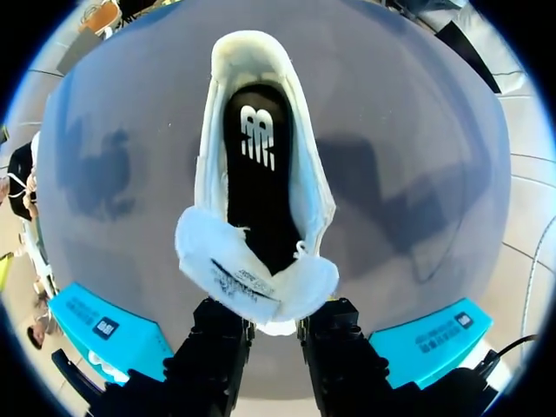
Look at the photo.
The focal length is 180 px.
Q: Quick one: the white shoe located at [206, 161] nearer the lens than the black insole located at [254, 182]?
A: yes
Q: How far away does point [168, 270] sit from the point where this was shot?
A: 22.4 centimetres
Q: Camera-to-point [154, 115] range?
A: 18.0 centimetres
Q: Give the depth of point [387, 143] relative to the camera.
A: 19.0 centimetres
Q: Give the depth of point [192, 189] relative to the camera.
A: 20.2 centimetres
